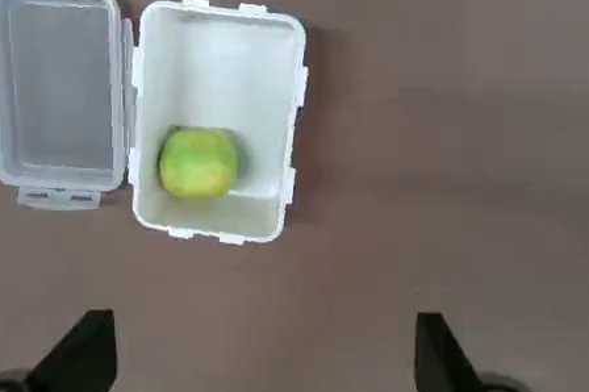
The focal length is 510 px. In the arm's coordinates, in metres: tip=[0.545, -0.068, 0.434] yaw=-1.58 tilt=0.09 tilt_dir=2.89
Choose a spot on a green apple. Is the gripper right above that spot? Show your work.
Green apple: at (197, 159)
Going straight down, the gripper lands at: (302, 118)
Gap right in the image ≈ -0.103 m
Gap up in the image ≈ -0.029 m
Image right, in the arm's axes = (cos(yaw), sin(yaw)) = (cos(-1.58), sin(-1.58)) = (-0.009, -1.000)
Image up, in the arm's axes = (-sin(yaw), cos(yaw)) = (1.000, -0.009)
Move = gap right × image right + gap up × image up = -0.103 × (-0.009, -1.000) + (-0.029) × (1.000, -0.009) = (-0.028, 0.103) m
New position = tip + move = (0.545, -0.068) + (-0.028, 0.103) = (0.517, 0.035) m
Length of the move = √((-0.028)² + 0.103²) = 0.107 m
Lined up (within 0.02 m)? 0.107 ≥ 0.02, so no
